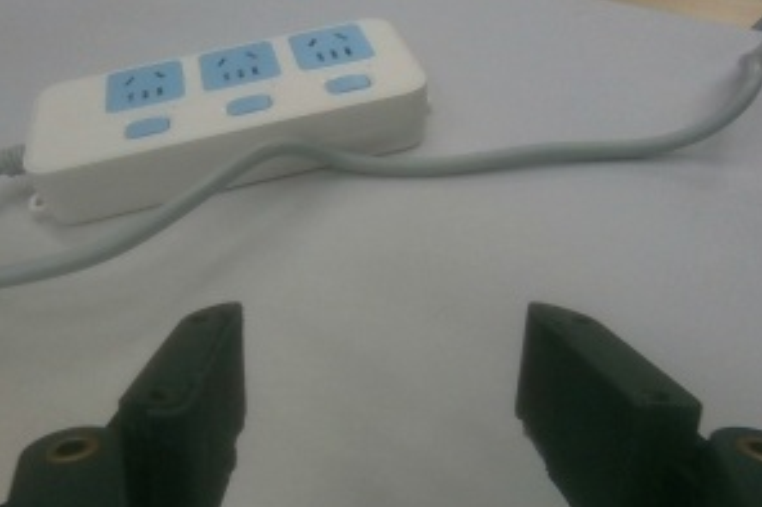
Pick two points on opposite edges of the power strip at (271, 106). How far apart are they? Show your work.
True size ≈ 16.5 cm
Edge pixels: (23, 163), (423, 72)
Size in pixels = √((423 − 23)² + (163 − 72)²) = 410 px
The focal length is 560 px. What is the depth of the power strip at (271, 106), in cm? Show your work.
Distance from the camera = focal length × true size / size in pixels = 560 × 16.5 / 410 = 22.5 cm
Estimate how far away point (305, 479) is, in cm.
16.0
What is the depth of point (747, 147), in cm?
23.1
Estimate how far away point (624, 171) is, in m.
0.229
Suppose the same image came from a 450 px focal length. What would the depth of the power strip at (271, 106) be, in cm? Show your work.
Distance from the camera = focal length × true size / size in pixels = 450 × 16.5 / 410 = 18.1 cm
